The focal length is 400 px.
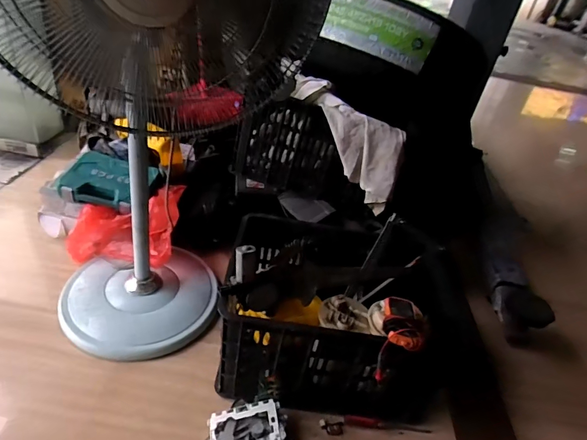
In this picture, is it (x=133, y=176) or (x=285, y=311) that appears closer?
(x=133, y=176)

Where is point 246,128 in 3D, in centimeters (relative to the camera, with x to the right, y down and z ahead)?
(-13.4, -25.9, 113.1)

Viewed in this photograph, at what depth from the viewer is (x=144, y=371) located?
92.9cm

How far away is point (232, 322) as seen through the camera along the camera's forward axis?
759mm

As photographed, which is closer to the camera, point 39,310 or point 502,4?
point 39,310

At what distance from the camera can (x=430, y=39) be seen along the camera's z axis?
1111 mm

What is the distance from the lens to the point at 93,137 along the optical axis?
133.1 centimetres

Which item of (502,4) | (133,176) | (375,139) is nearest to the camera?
(133,176)

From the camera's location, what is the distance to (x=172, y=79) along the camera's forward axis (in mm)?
1496

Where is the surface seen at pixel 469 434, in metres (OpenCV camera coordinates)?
(0.404, 0.492, 0.919)

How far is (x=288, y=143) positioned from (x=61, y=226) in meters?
0.743

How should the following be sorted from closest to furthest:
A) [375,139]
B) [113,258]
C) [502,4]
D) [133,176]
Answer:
[133,176]
[375,139]
[113,258]
[502,4]

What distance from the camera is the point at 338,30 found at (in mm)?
1163

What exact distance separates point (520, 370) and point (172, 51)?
5.228 feet

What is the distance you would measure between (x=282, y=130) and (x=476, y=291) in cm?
85.0

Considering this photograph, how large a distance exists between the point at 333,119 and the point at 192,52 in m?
0.739

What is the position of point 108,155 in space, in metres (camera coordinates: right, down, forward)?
(-0.604, -0.210, 1.305)

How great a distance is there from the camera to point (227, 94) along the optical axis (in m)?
1.567

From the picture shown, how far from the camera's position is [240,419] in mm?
847

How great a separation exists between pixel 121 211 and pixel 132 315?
31.3 centimetres

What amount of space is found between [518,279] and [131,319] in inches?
45.25

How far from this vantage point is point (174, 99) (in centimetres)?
152.8

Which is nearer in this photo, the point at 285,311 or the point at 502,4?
the point at 285,311
